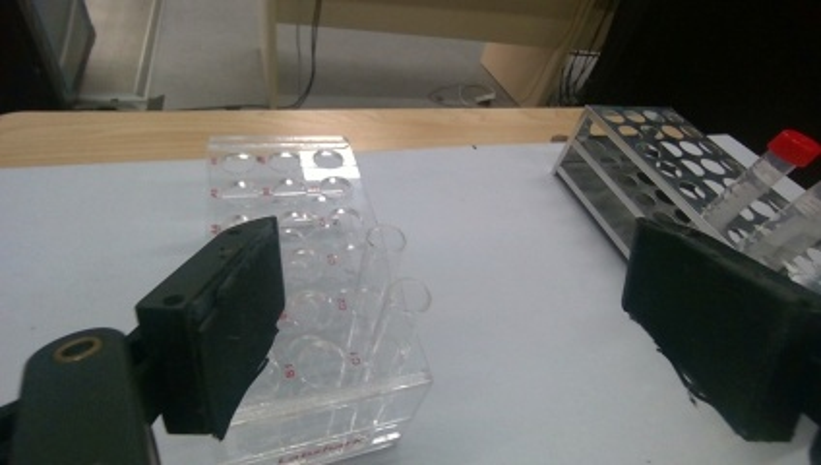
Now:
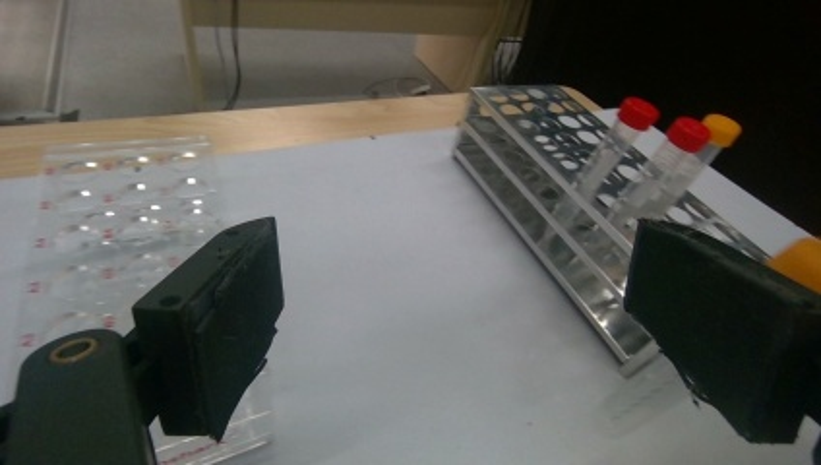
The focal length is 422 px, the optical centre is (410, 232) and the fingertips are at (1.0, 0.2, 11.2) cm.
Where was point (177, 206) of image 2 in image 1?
[324, 204]
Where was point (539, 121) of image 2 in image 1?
[658, 145]
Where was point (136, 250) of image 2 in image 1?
[293, 245]
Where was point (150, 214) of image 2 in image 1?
[300, 210]
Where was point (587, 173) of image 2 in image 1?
[718, 204]
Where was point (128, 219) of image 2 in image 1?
[282, 214]
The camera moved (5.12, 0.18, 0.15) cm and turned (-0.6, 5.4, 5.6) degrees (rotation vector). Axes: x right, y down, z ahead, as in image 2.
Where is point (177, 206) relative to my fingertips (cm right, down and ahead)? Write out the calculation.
In image 1: (324, 204)
Lens distortion: small
With the camera's turn undone = (324, 204) rotated by (0.6, -5.4, -5.6) degrees = (279, 210)
Parallax in x = 279 - 177 = 102 px
Pixels from centre = 279 - 410 = -131 px
Depth = (focal length * move right - pixels from centre * move ahead) / parallax = (422 * 5.12 - (-131) * 0.15) / 102 = (2160.64 - (-19.65)) / 102 = 2180.29 / 102 = 21.4 cm
Right of the camera = (x - centre x) * depth / focal length = (177 - 410) * 21.4 / 422 = -11.8 cm
Down from the camera = (y - centre y) * depth / focal length = (206 - 232) * 21.4 / 422 = -1.3 cm
Offset = (right, down, depth) - fingertips = (-11.8, -1.3, 21.4) - (1.0, 0.2, 11.2) = (-12.8, -1.5, 10.2) cm
Between the fingers? no
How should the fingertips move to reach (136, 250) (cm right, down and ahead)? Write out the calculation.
In image 1: (293, 245)
Lens distortion: small
With the camera's turn undone = (293, 245) rotated by (0.6, -5.4, -5.6) degrees = (251, 255)
Parallax in x = 251 - 136 = 115 px
Pixels from centre = 251 - 410 = -159 px
Depth = (focal length * move right - pixels from centre * move ahead) / parallax = (422 * 5.12 - (-159) * 0.15) / 115 = (2160.64 - (-23.85)) / 115 = 2184.49 / 115 = 19.0 cm
Right of the camera = (x - centre x) * depth / focal length = (136 - 410) * 19.0 / 422 = -12.3 cm
Down from the camera = (y - centre y) * depth / focal length = (250 - 232) * 19.0 / 422 = 0.8 cm
Offset = (right, down, depth) - fingertips = (-12.3, 0.8, 19.0) - (1.0, 0.2, 11.2) = (-13.3, 0.6, 7.8) cm
Between the fingers? no
